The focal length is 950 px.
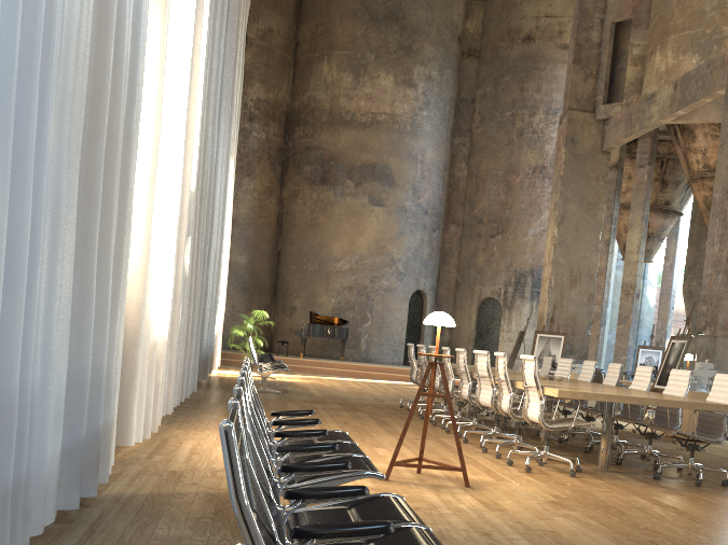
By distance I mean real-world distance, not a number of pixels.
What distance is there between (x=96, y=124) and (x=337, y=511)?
2.19 m

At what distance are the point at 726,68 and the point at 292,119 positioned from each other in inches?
599

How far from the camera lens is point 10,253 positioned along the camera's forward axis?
3193 millimetres

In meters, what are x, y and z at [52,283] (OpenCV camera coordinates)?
(-1.25, 0.05, 3.89)

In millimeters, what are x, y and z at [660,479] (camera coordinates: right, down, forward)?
(2717, 1885, 8430)

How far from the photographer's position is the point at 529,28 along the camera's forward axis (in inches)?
1134

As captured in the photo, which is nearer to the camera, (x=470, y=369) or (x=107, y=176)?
(x=107, y=176)

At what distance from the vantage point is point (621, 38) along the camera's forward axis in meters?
23.1

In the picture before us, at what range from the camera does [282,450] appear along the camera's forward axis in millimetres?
4248

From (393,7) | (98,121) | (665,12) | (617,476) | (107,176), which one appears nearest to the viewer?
(98,121)

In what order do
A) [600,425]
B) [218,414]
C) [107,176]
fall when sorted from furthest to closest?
[600,425]
[218,414]
[107,176]

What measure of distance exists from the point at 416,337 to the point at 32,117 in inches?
1005

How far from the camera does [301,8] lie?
2925 centimetres

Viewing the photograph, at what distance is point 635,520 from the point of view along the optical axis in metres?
6.06

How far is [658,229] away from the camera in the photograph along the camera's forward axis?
2368cm

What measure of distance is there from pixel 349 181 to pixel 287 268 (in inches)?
125

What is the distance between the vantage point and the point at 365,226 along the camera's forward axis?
27487 millimetres

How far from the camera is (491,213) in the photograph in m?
28.8

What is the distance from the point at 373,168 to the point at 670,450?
17224 millimetres

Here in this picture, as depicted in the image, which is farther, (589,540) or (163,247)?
(163,247)

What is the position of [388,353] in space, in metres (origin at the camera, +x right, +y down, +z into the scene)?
(0.72, 2.37, 27.51)

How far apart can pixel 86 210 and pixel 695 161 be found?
16.9 metres

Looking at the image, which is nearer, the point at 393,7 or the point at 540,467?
the point at 540,467
